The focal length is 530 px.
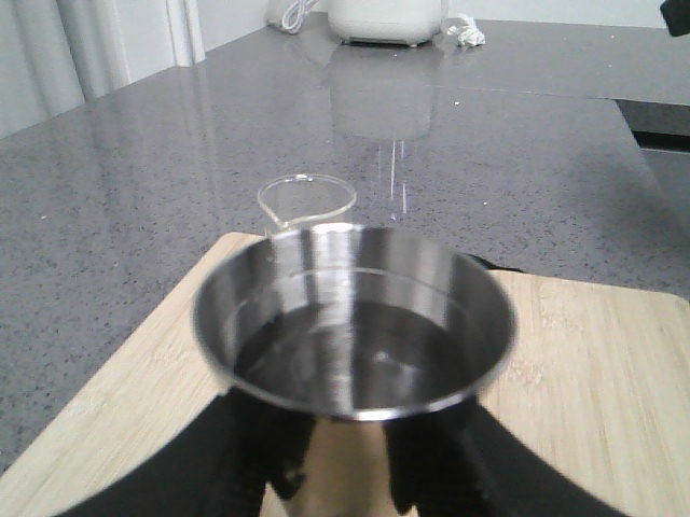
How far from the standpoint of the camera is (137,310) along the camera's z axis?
31.2 centimetres

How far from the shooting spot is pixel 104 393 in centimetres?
23.5

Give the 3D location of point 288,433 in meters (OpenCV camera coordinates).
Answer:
(-0.008, 0.028, 0.075)

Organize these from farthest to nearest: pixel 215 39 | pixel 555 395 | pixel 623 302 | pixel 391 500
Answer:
pixel 215 39 → pixel 623 302 → pixel 555 395 → pixel 391 500

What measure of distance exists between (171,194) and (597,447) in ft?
1.170

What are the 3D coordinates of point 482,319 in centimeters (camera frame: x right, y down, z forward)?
(2.6, 1.6, 10.3)

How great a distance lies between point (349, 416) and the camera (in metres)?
0.070

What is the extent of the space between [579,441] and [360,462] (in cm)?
17.4

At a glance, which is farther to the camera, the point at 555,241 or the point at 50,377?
the point at 555,241

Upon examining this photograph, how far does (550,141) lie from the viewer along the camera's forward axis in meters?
0.558

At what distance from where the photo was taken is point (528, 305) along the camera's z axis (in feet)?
0.953

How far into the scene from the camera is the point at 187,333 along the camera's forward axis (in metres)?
0.270

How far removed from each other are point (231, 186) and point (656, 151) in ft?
1.889

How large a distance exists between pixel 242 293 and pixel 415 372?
4.2 centimetres

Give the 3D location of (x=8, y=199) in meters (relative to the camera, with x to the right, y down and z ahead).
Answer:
(-0.270, -0.030, 0.430)

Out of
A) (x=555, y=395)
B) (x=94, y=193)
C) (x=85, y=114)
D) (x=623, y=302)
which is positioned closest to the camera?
(x=555, y=395)

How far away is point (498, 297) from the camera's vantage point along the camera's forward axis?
0.315ft

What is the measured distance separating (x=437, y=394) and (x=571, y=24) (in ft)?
4.155

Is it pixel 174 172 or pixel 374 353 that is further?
pixel 174 172

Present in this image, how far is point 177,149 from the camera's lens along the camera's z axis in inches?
20.90

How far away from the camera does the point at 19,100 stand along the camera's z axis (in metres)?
0.565

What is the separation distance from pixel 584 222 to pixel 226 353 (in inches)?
14.53

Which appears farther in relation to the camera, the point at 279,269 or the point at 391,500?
the point at 279,269
